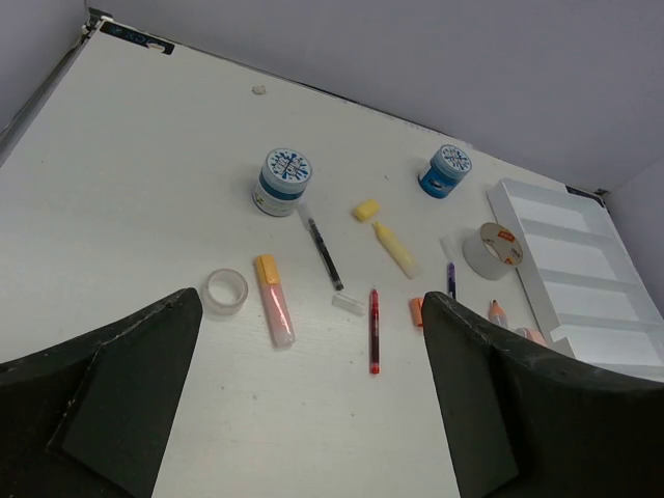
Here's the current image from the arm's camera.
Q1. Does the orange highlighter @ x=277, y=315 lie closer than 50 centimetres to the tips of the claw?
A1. yes

